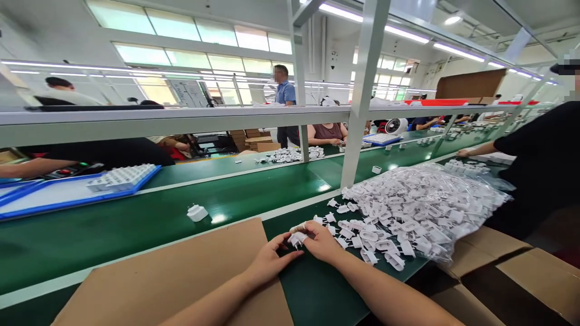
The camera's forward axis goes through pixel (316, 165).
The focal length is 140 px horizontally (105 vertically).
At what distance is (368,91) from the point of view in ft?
1.270

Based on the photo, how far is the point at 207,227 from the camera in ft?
1.738

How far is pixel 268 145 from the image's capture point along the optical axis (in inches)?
69.11

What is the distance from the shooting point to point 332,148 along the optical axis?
127.0 cm

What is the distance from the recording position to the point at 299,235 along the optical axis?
1.175 feet

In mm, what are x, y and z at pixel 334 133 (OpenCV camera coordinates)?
(184, -418, 1413)

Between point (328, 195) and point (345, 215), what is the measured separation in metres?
0.134

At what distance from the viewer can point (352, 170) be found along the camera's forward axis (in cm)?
57.3

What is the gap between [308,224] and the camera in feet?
1.210

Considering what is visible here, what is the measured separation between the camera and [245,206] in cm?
67.0

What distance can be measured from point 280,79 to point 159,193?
212.8 centimetres

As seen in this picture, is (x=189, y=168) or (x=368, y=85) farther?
(x=189, y=168)

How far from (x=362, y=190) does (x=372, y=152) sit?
3.198ft

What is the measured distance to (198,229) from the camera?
50.9 cm

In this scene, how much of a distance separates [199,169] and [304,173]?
72.1 cm

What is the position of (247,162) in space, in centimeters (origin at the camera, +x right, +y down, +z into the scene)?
(-49.5, -2.4, 101.8)

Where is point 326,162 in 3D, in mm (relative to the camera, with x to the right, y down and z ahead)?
(69, -29, 1007)

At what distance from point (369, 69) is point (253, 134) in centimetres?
316.9

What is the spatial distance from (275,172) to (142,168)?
73.4 centimetres
